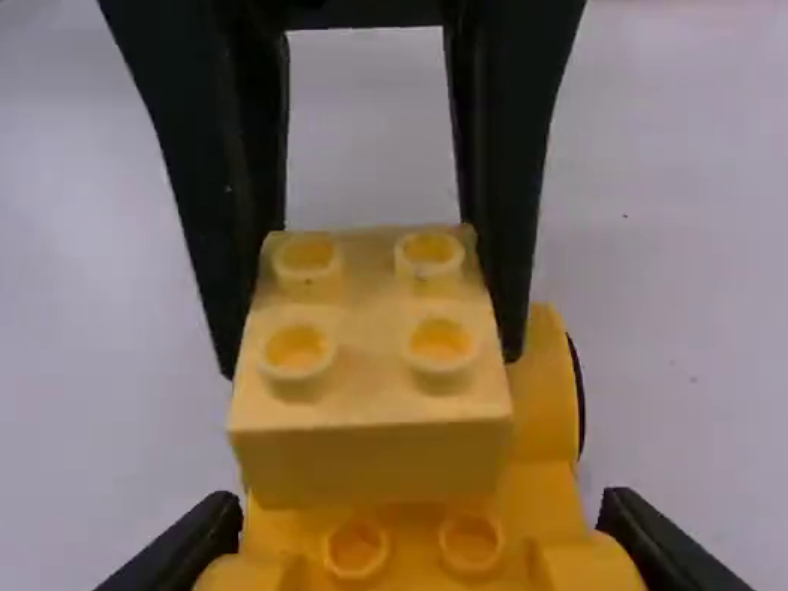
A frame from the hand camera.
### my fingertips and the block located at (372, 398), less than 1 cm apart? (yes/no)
no

